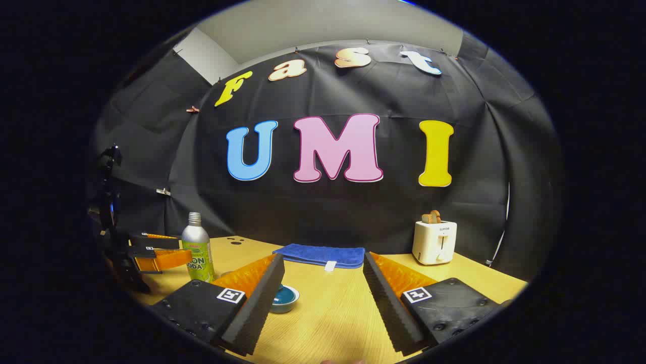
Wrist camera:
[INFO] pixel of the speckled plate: can't see any speckled plate
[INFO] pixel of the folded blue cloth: (x=320, y=254)
